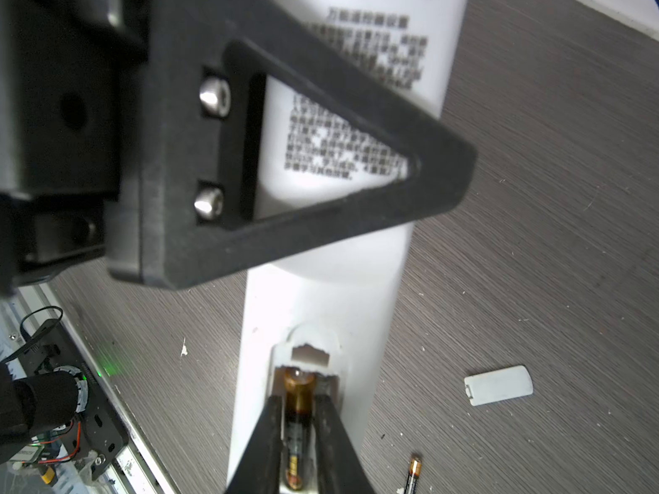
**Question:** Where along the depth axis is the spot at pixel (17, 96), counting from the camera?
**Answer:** Approximately 3.8cm

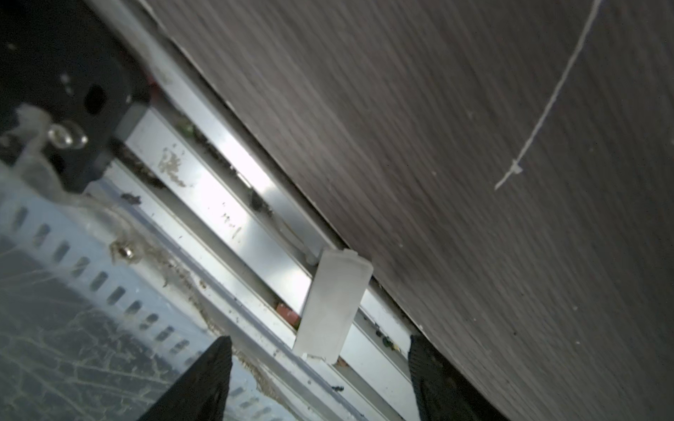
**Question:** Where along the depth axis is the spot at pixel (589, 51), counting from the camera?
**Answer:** Approximately 8.4cm

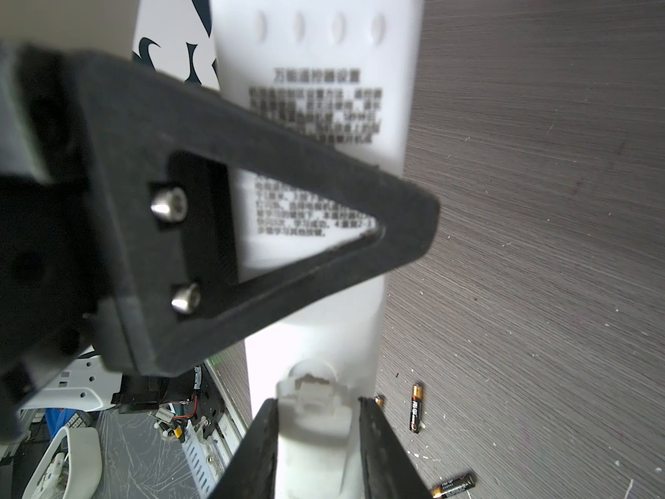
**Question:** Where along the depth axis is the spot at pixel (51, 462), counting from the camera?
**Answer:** Approximately 60.3cm

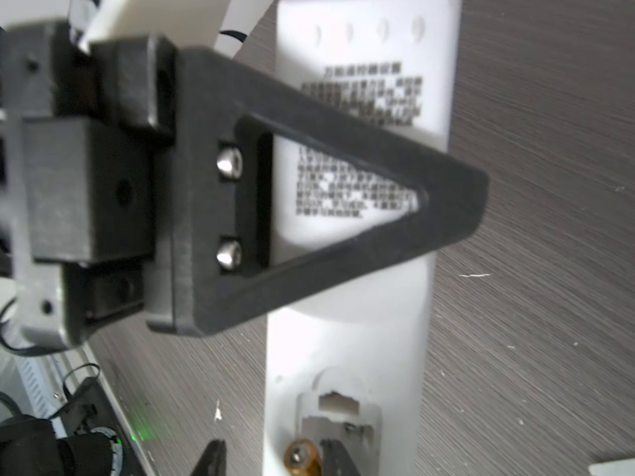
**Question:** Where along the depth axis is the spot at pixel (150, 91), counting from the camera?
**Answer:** Approximately 7.1cm

